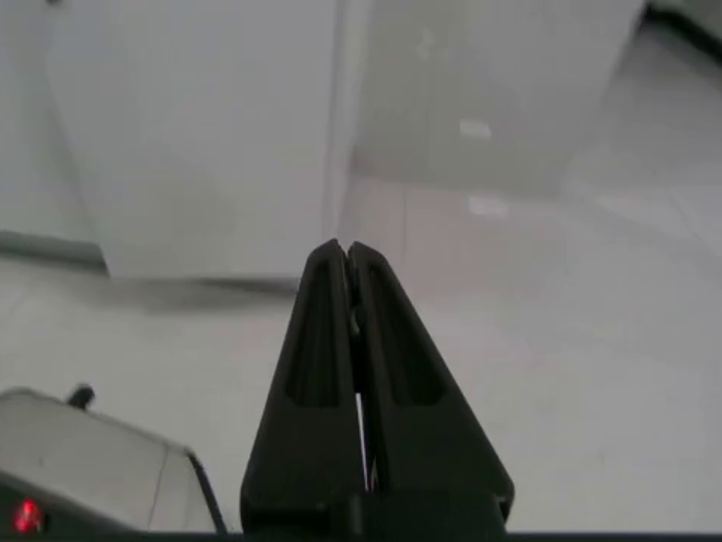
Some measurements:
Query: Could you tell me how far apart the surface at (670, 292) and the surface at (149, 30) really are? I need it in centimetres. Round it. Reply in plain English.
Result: Roughly 119 cm.
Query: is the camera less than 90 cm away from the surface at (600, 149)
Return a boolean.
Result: False
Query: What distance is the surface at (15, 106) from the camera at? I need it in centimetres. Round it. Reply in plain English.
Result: Around 74 cm.
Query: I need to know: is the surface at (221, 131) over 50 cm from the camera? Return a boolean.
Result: True
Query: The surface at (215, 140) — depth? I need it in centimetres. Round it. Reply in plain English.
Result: The camera is 74 cm from the surface at (215, 140).
